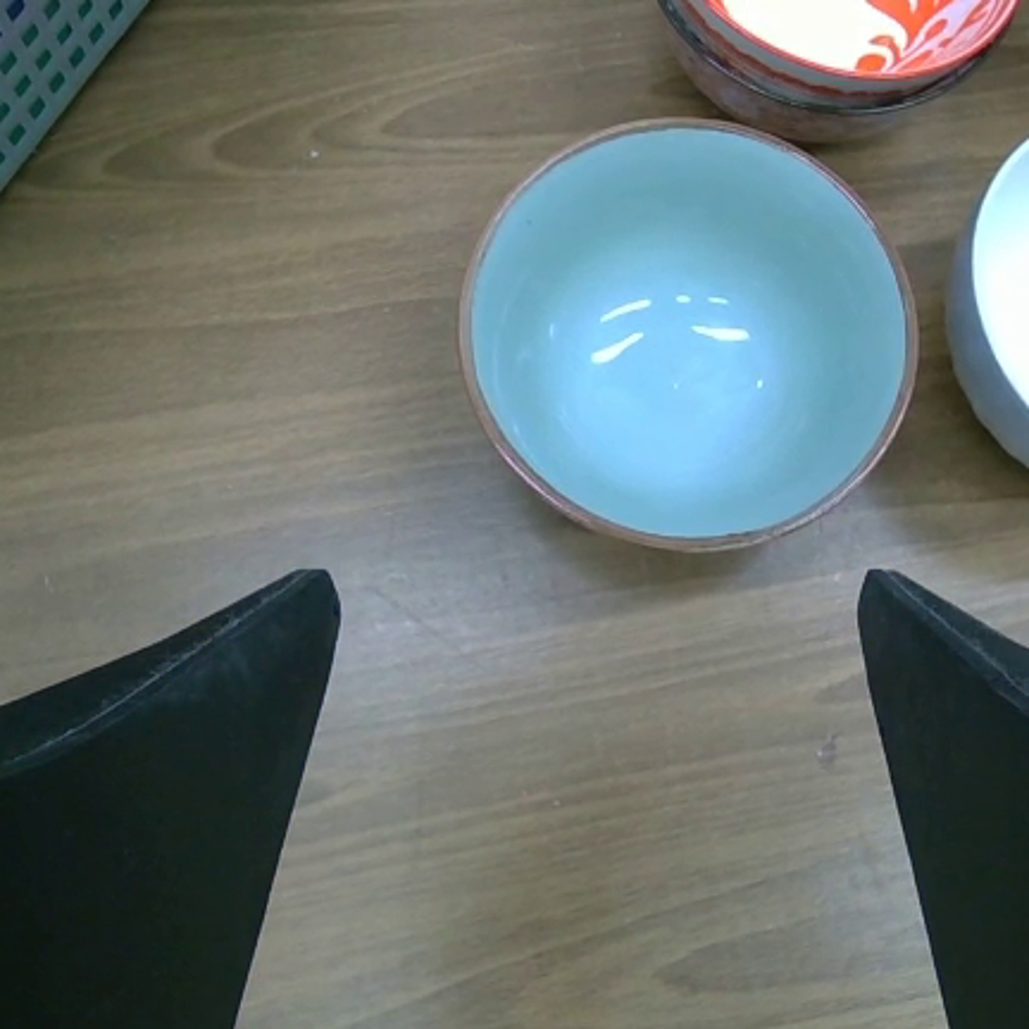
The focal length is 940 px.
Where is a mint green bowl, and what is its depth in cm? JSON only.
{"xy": [689, 341], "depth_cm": 28.2}
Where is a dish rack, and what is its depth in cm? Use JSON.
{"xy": [17, 27], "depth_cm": 25.6}
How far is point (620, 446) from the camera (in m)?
0.28
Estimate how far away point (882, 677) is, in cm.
14.0
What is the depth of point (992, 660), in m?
0.10
